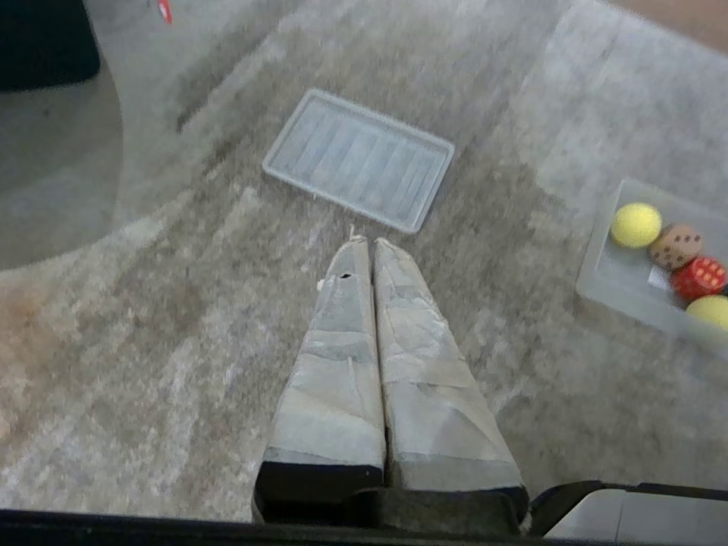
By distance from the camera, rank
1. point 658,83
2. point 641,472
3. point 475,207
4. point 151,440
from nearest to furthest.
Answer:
1. point 151,440
2. point 641,472
3. point 475,207
4. point 658,83

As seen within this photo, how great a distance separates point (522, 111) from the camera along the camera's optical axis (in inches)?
34.69

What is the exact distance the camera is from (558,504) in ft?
1.40

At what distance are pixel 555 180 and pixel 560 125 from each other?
11.6 centimetres

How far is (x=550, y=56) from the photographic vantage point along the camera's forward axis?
3.079 ft

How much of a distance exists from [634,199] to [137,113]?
80.6 centimetres

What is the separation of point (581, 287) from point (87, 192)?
76.9 cm

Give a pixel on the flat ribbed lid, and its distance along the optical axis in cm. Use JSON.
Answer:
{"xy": [359, 160], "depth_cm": 80.6}

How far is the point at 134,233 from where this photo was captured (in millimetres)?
718

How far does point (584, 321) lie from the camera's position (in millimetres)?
745

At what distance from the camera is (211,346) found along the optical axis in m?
0.67

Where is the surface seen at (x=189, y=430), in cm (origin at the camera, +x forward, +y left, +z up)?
(62.5, 23.0, -20.8)

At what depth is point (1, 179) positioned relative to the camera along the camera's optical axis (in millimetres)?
726

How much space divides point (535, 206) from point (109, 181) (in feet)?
2.22

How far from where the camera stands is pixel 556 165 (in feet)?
2.77

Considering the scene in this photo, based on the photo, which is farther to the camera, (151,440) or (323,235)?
(323,235)

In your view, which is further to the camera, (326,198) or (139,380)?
(326,198)

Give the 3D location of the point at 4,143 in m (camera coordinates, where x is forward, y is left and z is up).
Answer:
(0.750, 0.585, 0.210)
